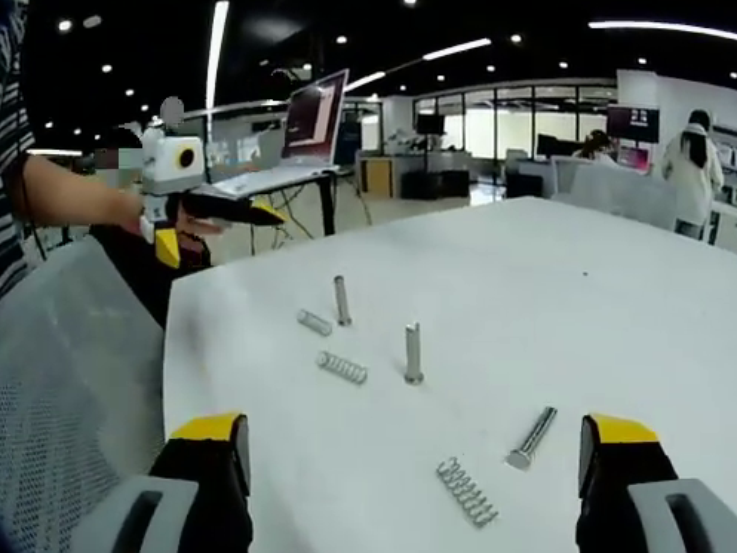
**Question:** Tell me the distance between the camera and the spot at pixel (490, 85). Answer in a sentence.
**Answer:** Along the camera's viewing axis, the spot at pixel (490, 85) is 4537 millimeters out.

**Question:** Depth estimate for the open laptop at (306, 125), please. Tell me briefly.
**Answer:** The open laptop at (306, 125) sits 785 millimeters from the camera.

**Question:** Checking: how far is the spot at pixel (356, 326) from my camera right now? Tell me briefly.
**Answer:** The depth of the spot at pixel (356, 326) is 355 millimeters.

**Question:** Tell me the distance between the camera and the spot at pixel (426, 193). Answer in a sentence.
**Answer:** Along the camera's viewing axis, the spot at pixel (426, 193) is 5002 millimeters out.

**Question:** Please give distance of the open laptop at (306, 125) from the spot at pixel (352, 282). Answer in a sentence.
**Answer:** The estimated distance from the spot at pixel (352, 282) to the open laptop at (306, 125) is 551 millimeters.

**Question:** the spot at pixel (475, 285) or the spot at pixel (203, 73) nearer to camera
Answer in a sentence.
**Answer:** Of the spot at pixel (475, 285) and the spot at pixel (203, 73), nearest the camera position is the spot at pixel (475, 285).

